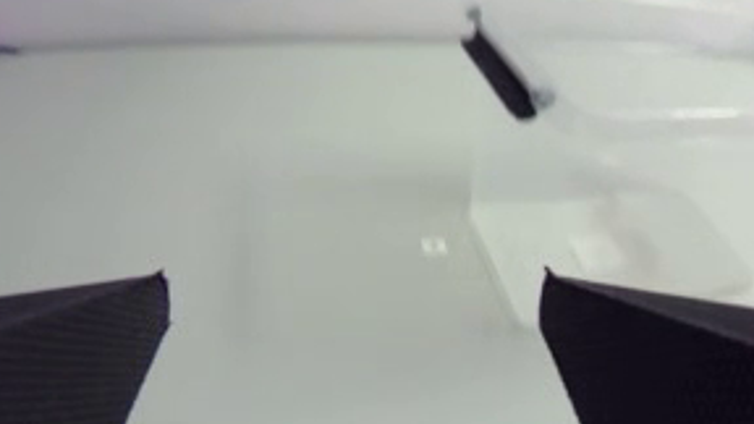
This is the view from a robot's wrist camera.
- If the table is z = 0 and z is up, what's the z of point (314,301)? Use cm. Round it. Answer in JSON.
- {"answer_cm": 0}
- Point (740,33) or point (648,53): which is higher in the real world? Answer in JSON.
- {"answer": "point (740,33)"}
